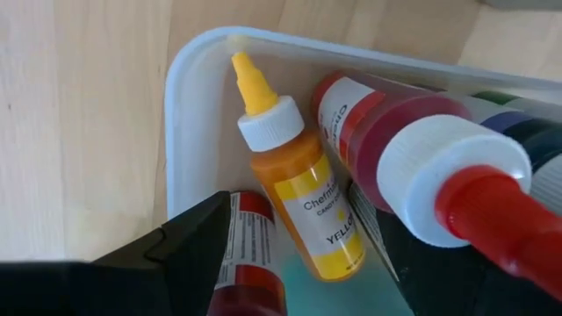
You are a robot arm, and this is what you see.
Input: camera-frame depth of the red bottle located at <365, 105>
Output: 0.087 m
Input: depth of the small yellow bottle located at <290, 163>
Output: 0.112 m
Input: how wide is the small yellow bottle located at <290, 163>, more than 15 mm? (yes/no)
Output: yes
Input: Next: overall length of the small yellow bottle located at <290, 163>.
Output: 0.108 m
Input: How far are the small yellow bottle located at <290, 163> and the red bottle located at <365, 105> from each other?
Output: 0.038 m
